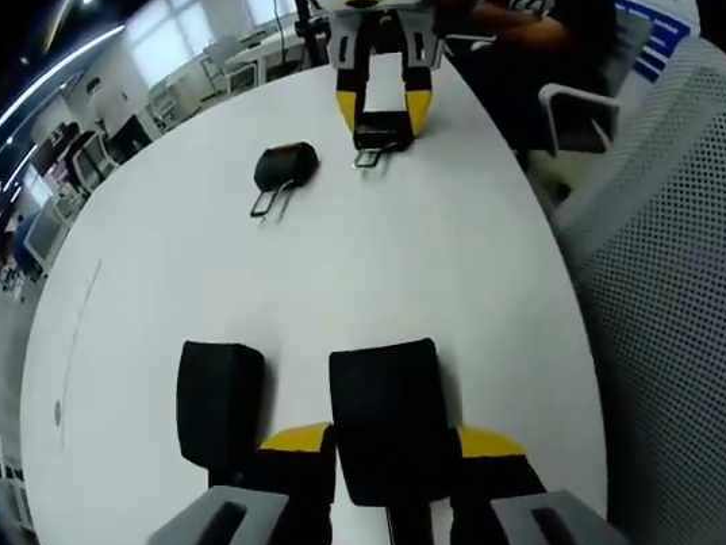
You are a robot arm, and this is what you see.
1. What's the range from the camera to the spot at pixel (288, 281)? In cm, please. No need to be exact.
About 19 centimetres.
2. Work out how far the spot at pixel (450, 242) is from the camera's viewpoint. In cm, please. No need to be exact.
About 18 centimetres.
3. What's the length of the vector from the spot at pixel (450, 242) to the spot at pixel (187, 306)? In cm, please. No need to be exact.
About 20 centimetres.
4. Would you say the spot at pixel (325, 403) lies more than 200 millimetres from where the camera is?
No.
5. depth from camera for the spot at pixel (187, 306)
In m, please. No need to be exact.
About 0.20 metres.
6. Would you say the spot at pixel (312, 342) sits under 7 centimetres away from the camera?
No.
